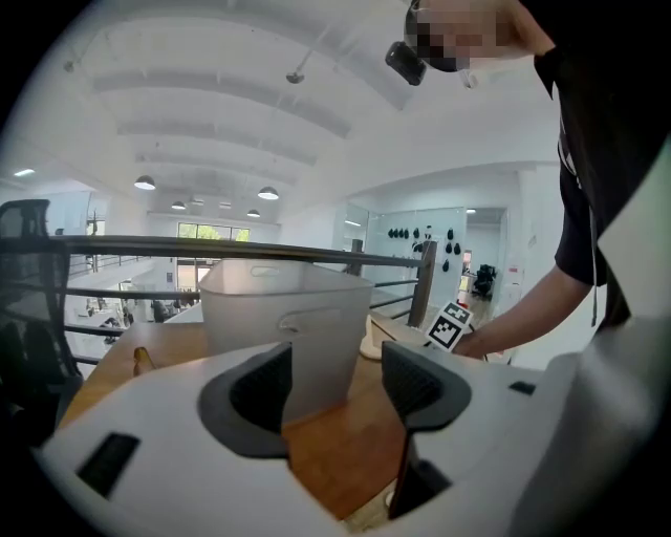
1. Tell me the distance from the viewpoint to the container @ (x=282, y=314).
14.8 cm
2. Camera-to-surface at (x=260, y=336) range?
13.9 cm
3. Which one is more distant from the lens: the surface at (x=346, y=292) or the surface at (x=298, y=334)?
the surface at (x=346, y=292)
4. Seen from the camera, which is farther off, the surface at (x=413, y=230) or the surface at (x=439, y=138)?
the surface at (x=413, y=230)
5. The surface at (x=291, y=137) is how far from the camera?
306.4 cm
